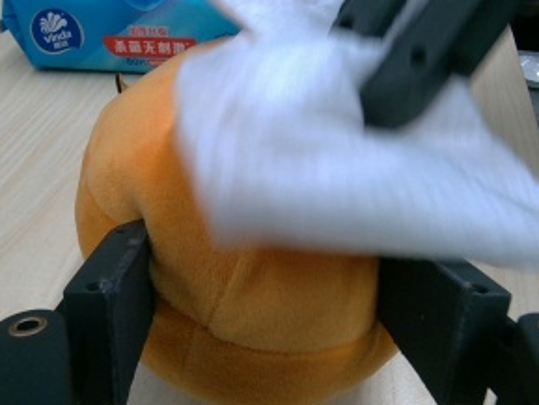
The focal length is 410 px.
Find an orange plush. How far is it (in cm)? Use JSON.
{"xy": [269, 338], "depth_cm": 8.4}
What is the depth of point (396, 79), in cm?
7.5
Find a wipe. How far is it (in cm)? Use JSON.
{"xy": [312, 181], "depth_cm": 7.9}
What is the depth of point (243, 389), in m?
0.089
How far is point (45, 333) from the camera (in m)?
0.062
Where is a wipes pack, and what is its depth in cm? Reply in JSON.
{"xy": [77, 32], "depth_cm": 26.2}
